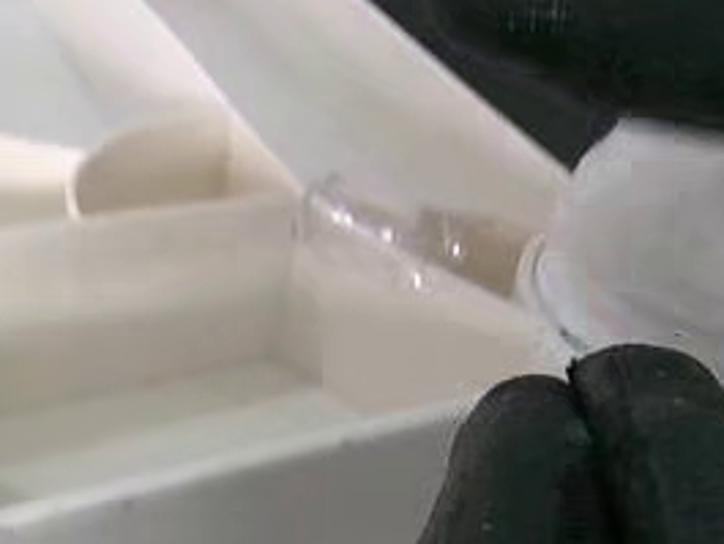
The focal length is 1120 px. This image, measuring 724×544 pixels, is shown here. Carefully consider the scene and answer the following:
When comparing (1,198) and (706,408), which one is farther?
(1,198)

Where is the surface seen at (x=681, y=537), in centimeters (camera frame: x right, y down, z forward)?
(1.9, 1.6, 6.4)

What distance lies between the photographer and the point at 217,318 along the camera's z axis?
20.8 centimetres

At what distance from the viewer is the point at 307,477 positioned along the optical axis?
0.502 ft

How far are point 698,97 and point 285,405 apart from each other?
0.115 m

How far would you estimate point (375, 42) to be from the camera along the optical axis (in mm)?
280

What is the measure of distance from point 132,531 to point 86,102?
171 mm

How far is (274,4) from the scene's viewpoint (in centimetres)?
32.0

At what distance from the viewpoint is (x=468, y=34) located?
0.443 feet

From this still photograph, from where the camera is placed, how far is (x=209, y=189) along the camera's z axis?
22.2 centimetres

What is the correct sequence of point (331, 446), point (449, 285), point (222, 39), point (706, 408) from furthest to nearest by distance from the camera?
point (222, 39) > point (449, 285) > point (331, 446) > point (706, 408)

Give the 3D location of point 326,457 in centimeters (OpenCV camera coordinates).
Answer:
(-0.4, 2.5, 15.3)

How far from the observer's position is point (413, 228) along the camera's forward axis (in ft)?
0.638

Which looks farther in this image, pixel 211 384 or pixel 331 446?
pixel 211 384

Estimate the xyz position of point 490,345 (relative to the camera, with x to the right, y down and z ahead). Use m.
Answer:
(0.021, 0.012, 0.181)

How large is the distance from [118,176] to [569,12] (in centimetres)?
10.9

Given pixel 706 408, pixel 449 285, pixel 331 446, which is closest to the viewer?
pixel 706 408

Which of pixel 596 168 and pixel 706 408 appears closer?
pixel 706 408

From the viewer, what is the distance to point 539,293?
0.571 ft

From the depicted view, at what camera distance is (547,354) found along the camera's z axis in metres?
0.171

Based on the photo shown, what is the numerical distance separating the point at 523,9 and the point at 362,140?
0.520ft

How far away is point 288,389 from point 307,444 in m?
0.064

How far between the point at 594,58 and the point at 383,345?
0.088 meters
